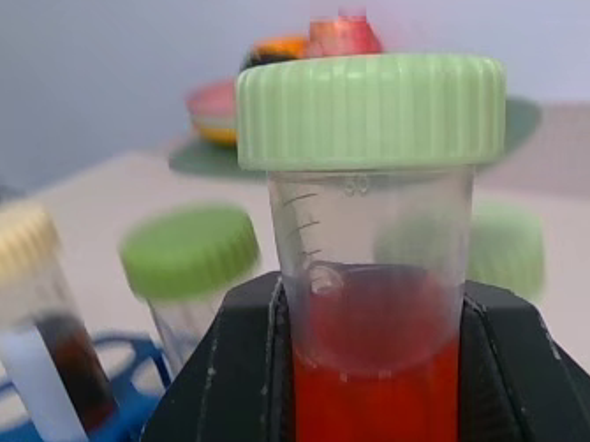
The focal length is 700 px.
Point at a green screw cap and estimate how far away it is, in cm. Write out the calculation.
Pixel: (191, 252)
Edge pixels: (125, 274), (252, 231)
Size in pixels = sqrt((252 - 125)**2 + (274 - 231)**2) = 134 px
Actual size ~ 3.2 cm
Distance from the camera = focal length * actual size / size in pixels = 700 * 3.2 / 134 = 16.7 cm
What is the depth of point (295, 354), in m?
0.09
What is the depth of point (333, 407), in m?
0.09
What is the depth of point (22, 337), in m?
0.20
